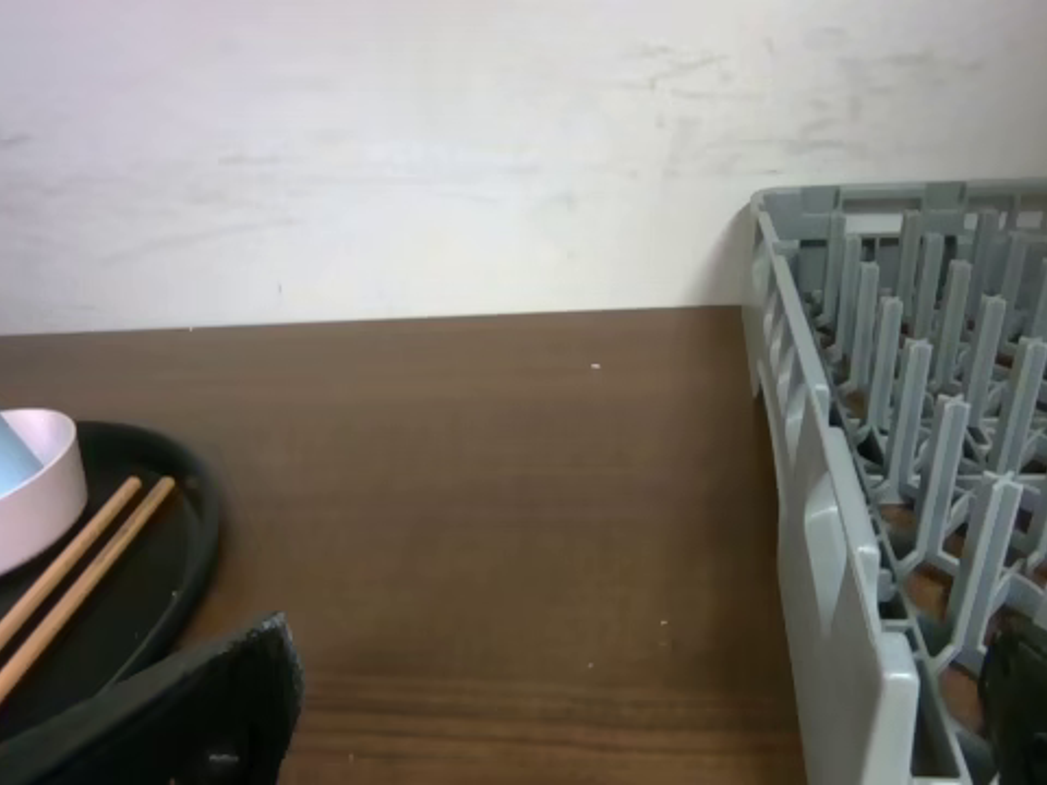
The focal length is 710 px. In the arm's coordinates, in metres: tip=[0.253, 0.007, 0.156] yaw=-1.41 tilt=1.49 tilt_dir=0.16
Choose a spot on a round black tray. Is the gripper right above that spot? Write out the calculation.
Round black tray: pixel (116, 639)
Where the gripper would land: below the picture
Error right in the picture ≈ -0.247 m
Error up in the picture ≈ 0.157 m
Picture right, in the arm's axes = (cos(yaw), sin(yaw)) = (cos(-1.41), sin(-1.41)) = (0.160, -0.987)
Picture up, in the arm's axes = (-sin(yaw), cos(yaw)) = (0.987, 0.160)
Move = error right × picture right + error up × picture up = -0.247 × (0.160, -0.987) + 0.157 × (0.987, 0.160) = (0.115, 0.269) m
Target = tip + move = (0.253, 0.007) + (0.115, 0.269) = (0.368, 0.276) m
Distance to move = √(0.115² + 0.269²) = 0.293 m
Lined up (within 0.02 m)? 0.293 ≥ 0.02, so no
